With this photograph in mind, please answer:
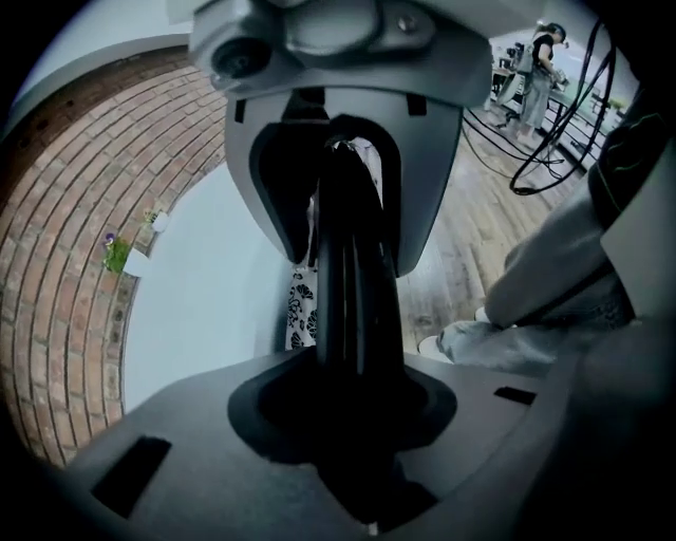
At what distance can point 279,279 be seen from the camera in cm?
10.3

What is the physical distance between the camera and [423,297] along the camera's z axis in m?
0.744

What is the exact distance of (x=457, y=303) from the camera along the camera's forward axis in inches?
26.96

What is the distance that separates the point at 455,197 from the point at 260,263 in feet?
4.284

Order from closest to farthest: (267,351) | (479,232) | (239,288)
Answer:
(267,351), (239,288), (479,232)

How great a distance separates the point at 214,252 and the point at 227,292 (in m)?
0.063

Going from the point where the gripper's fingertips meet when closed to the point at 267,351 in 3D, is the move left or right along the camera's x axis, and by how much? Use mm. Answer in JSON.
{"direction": "left", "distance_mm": 50}

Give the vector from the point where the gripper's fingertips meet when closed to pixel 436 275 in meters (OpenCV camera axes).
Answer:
(0.514, -0.019, 0.657)

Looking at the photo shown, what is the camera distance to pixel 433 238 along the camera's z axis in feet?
2.783

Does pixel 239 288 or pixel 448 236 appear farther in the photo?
pixel 448 236

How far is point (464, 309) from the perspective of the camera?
0.666 metres

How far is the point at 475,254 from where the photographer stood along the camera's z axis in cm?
74.8

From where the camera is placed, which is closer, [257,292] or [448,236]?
[257,292]

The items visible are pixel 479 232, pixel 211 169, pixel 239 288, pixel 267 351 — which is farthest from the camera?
pixel 479 232

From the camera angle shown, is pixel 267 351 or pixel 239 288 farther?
pixel 239 288

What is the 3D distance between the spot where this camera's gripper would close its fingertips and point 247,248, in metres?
0.112

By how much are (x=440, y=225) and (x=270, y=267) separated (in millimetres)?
1056

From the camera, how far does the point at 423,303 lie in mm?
732

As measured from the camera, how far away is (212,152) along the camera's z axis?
56.1 cm

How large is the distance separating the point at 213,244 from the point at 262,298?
114mm

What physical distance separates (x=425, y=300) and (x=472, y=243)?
47.8cm

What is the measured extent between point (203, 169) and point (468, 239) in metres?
1.448

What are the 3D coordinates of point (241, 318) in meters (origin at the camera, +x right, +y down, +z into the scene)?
(-0.068, 0.035, 0.099)

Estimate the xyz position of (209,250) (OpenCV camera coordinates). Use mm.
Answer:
(-144, -20, 149)

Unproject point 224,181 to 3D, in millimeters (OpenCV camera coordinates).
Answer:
(-220, -169, 246)

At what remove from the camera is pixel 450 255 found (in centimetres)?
78.6
